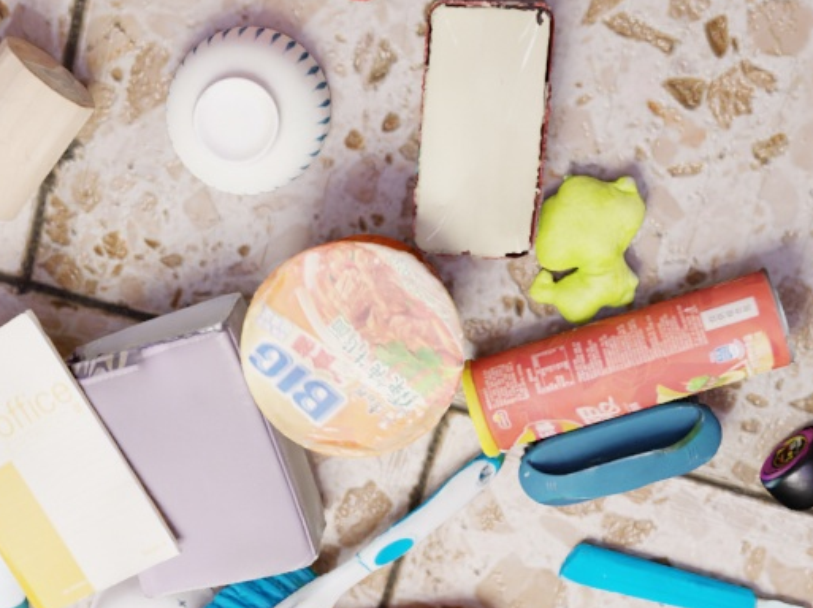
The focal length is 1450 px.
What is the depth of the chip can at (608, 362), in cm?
100.7
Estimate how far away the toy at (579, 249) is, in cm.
100.7
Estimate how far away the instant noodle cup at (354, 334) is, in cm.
101.8
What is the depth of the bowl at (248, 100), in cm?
100.9
